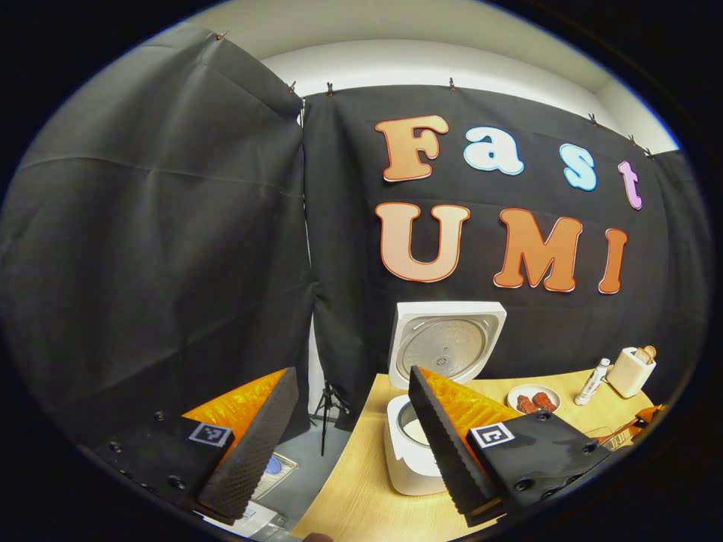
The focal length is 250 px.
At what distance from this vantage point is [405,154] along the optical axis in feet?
2.599

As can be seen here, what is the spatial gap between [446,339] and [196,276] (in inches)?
21.23

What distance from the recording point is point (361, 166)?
0.863m

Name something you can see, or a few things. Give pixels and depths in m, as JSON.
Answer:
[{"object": "rice cooker", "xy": [414, 444], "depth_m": 0.322}]

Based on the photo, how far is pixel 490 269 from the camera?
2.447 feet

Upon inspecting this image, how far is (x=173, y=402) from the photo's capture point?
0.990ft

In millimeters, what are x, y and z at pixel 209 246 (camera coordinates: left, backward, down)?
(334, -454, -62)

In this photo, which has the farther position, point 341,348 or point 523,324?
point 341,348

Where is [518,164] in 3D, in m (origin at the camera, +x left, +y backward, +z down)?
(-0.585, -0.669, -0.446)

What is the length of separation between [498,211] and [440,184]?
0.755ft

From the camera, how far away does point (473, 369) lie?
1.600 ft

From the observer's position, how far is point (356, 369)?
40.48 inches

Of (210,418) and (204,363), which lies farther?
(204,363)

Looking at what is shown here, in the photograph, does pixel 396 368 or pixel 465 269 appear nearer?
pixel 396 368

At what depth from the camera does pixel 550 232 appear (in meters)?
0.657

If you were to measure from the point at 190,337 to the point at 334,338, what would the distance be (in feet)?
2.246

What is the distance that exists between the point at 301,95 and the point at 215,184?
87.0 centimetres

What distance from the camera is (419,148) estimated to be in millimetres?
774
